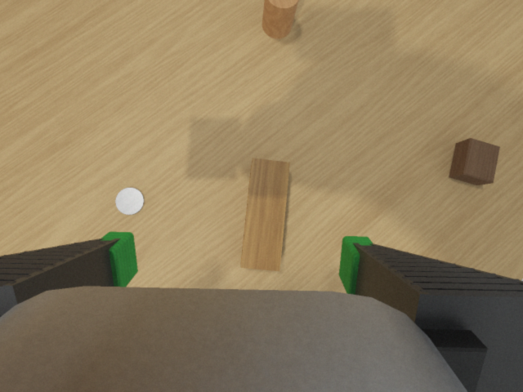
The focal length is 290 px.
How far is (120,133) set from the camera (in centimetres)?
25.2

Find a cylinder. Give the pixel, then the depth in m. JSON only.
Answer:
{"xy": [279, 17], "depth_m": 0.242}

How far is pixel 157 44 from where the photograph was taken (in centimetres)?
26.1

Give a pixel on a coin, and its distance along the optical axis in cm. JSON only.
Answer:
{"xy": [129, 201], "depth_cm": 24.6}

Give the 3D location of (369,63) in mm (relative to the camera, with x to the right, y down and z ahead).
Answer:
(101, -123, 275)

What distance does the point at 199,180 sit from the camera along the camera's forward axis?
0.253m

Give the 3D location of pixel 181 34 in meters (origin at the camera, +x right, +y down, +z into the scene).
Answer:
(-0.073, -0.145, 0.264)

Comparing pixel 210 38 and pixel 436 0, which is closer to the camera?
pixel 210 38

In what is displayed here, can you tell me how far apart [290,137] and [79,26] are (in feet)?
0.688

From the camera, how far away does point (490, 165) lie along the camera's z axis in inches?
9.98

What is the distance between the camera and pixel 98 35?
25.8cm

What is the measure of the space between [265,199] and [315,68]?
0.441 ft

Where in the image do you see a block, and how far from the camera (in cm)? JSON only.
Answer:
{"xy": [265, 215], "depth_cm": 22.9}

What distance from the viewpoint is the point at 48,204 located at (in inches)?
9.55

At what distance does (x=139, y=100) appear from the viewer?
0.256 m

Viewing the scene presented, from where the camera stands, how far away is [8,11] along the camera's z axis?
0.254 m

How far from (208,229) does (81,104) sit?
0.153 m

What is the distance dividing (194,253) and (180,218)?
33 millimetres
